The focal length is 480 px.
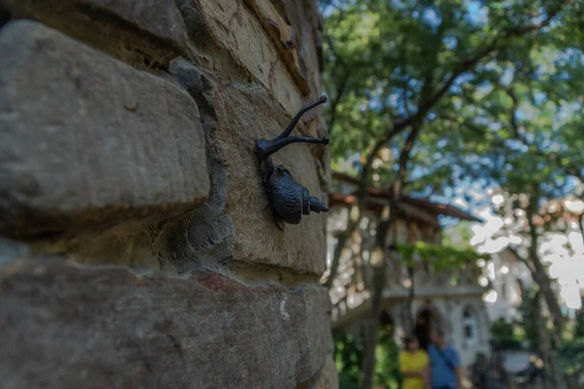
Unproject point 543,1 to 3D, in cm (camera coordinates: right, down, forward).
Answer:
(268, -205, 512)

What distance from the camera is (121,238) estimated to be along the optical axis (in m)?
0.72

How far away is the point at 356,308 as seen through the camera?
1155cm

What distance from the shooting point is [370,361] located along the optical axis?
6.61 m

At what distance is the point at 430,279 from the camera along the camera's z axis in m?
13.4

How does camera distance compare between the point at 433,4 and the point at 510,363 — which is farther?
the point at 510,363

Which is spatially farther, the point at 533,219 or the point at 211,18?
the point at 533,219

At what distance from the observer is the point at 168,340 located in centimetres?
70

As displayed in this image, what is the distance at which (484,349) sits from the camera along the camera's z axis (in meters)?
14.7

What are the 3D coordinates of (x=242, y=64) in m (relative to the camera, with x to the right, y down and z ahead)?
(-0.11, -0.29, 1.09)

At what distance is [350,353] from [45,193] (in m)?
10.4

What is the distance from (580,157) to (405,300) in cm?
564

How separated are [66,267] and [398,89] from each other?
733cm

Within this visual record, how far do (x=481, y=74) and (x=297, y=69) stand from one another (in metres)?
6.22

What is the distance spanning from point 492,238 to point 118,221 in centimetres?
1201

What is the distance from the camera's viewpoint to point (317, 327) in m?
1.50

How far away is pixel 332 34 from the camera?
692cm

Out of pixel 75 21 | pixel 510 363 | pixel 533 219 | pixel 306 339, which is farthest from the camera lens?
pixel 510 363

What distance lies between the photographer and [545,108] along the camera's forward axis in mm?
9276

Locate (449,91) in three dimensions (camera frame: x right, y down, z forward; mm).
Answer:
(2519, -1645, 7712)

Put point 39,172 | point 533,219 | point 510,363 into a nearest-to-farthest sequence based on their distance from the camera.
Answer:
point 39,172 → point 533,219 → point 510,363

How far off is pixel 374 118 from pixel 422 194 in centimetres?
466

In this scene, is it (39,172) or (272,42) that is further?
(272,42)
